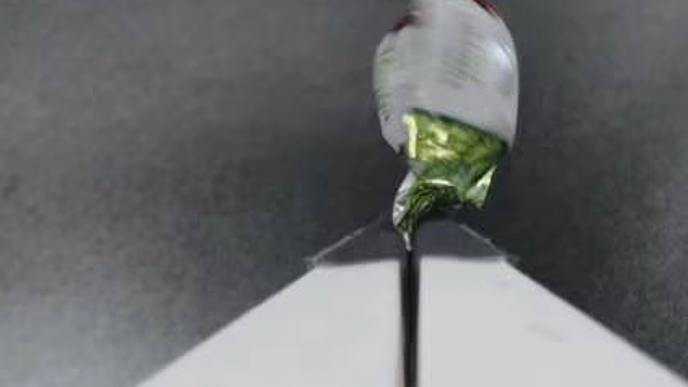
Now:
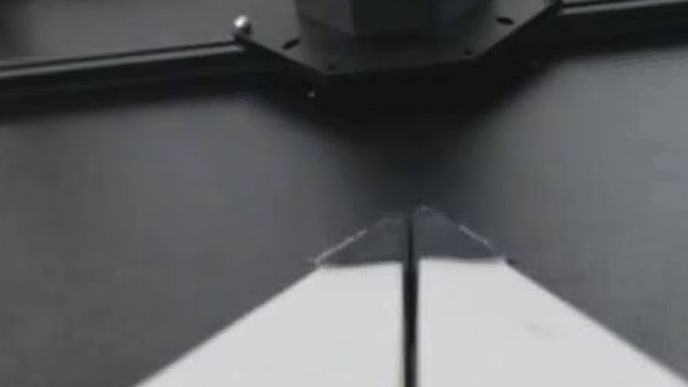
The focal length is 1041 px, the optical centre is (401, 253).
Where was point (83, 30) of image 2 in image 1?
out of view
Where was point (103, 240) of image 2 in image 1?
out of view
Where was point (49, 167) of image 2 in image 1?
out of view
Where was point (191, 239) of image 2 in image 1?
out of view
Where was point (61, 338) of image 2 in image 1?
[49, 103]
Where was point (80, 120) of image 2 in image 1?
out of view
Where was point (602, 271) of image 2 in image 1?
[633, 8]
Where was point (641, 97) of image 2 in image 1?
out of view
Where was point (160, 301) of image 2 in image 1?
[150, 54]
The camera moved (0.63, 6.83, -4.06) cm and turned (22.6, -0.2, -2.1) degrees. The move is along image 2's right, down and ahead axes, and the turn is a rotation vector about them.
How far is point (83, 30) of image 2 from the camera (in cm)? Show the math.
Match in image 1: out of view, so can't triangulate
Depth by eye: about 71.8 cm
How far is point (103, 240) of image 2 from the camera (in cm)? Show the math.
Match in image 1: out of view, so can't triangulate
Depth by eye: about 54.0 cm
